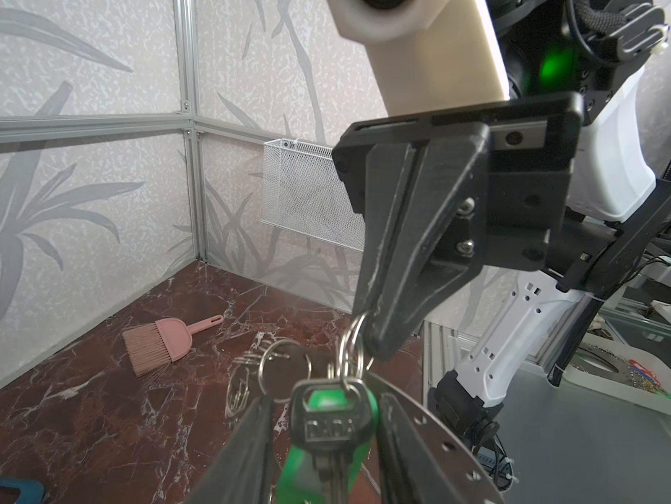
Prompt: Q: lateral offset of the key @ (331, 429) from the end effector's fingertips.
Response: right by 0.1in

